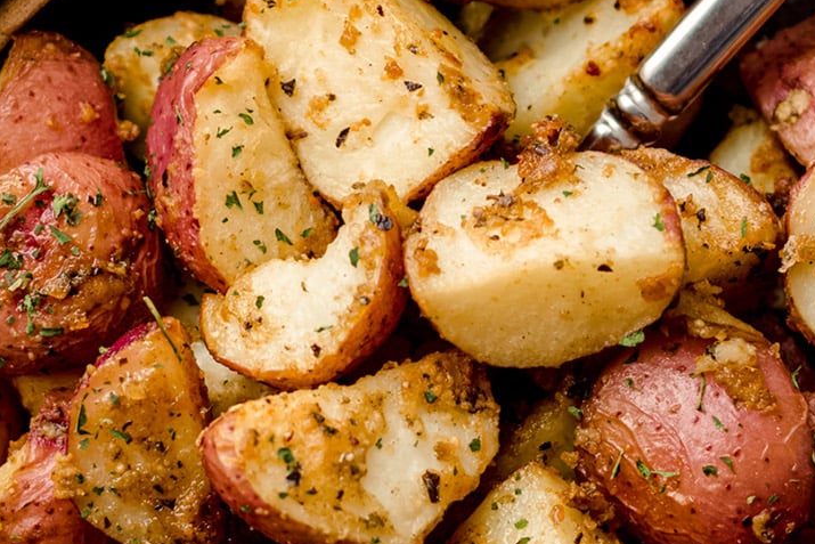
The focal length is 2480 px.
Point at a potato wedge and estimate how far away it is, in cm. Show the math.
Location: (358, 461)
Edges: (219, 495), (496, 423)
Span in the image = sqrt((496 - 219)^2 + (495 - 423)^2) = 286 px
Real span: about 4.4 cm
Distance from the camera = focal length * real span / span in the image = 2480 * 4.4 / 286 = 38.2 cm
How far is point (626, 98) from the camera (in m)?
0.413
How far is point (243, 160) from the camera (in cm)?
39.8
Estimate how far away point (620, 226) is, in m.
0.379
